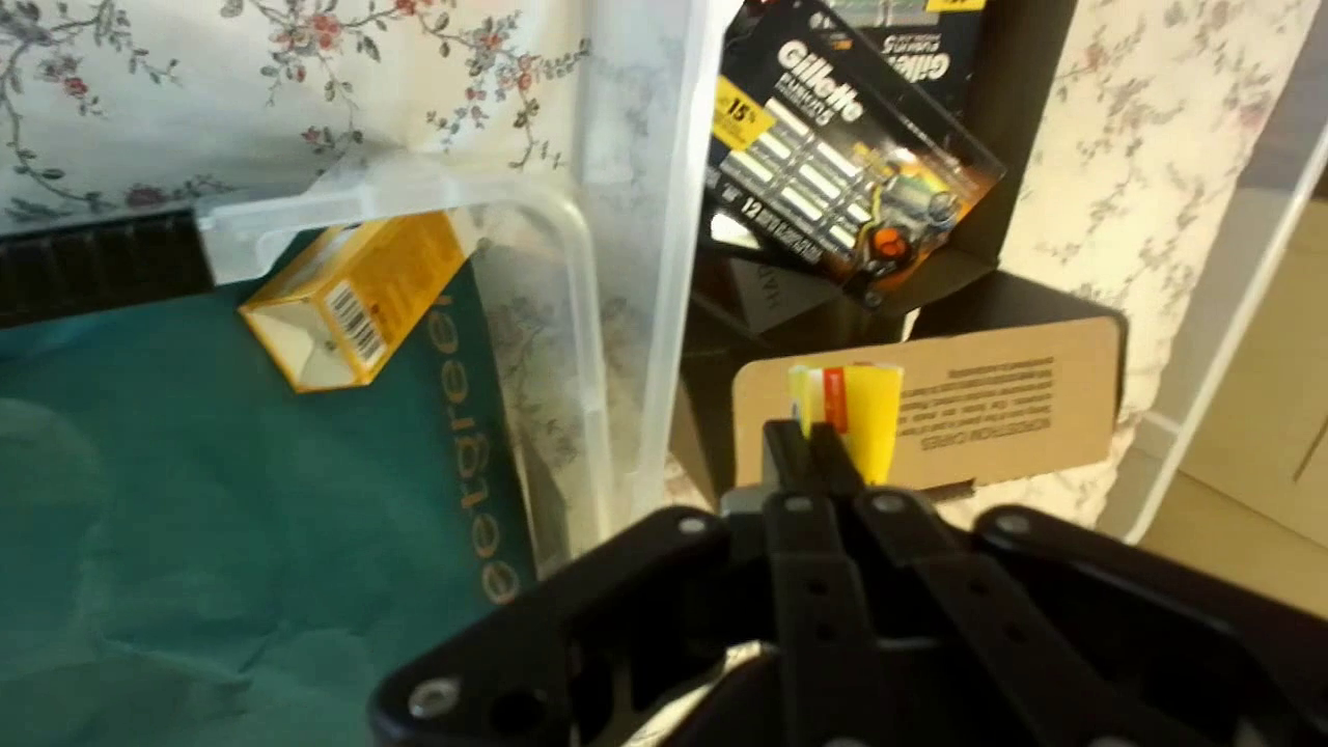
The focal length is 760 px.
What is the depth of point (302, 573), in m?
0.362
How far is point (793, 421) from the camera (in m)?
0.166
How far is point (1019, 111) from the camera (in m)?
0.561
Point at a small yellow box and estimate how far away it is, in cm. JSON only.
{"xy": [334, 312], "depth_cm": 33.3}
